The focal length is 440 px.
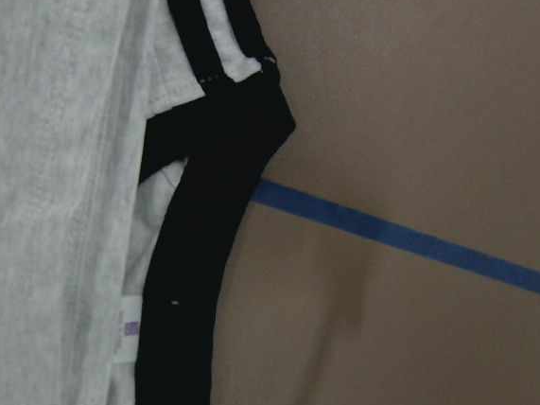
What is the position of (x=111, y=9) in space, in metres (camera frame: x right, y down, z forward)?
(-0.055, -0.067, 0.150)

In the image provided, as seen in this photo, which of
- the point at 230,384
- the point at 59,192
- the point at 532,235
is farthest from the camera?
the point at 532,235

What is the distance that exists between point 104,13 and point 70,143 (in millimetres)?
46

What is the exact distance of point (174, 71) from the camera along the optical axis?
161 millimetres

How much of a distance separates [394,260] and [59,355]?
135mm

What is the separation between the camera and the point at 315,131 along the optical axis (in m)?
0.174

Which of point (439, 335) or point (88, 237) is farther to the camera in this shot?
point (439, 335)

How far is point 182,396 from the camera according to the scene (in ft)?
0.553

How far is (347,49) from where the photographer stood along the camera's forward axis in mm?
176

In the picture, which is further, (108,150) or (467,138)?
(467,138)

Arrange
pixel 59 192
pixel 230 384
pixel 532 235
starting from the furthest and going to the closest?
pixel 532 235 > pixel 230 384 > pixel 59 192

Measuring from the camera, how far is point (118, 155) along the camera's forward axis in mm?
157

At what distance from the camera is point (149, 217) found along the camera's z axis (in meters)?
0.162

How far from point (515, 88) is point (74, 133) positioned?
0.183 m

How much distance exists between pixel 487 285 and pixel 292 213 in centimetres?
9.6

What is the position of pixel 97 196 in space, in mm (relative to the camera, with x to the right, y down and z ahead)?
(-62, -2, 157)

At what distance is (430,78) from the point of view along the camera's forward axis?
0.597 ft

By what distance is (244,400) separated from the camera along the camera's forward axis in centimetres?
17.5

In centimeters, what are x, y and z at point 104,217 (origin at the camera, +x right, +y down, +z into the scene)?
(-6.0, 0.5, 15.7)

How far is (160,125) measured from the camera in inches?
6.27

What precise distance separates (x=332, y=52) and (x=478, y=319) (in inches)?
5.24

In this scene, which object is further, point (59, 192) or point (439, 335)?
point (439, 335)

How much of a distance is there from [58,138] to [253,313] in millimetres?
97
